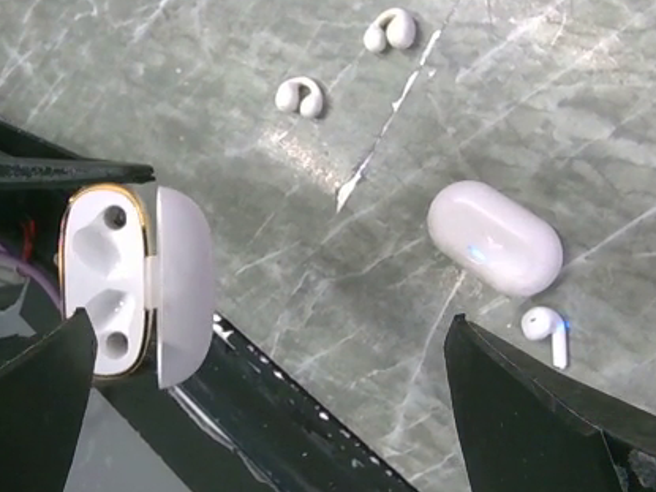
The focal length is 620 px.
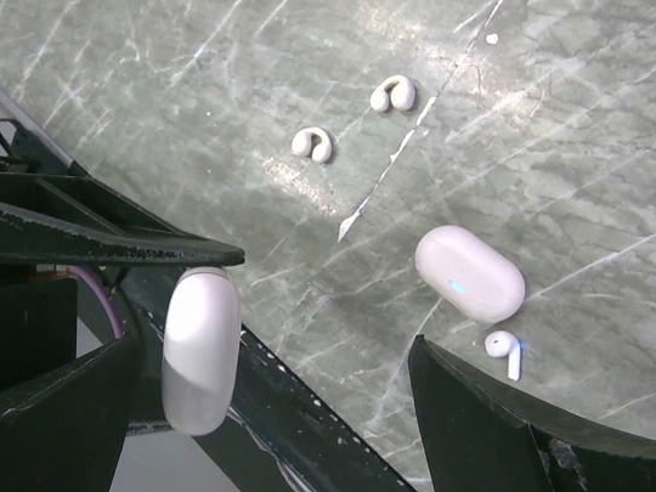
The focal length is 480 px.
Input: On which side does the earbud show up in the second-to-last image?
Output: right
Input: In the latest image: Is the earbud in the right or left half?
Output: right
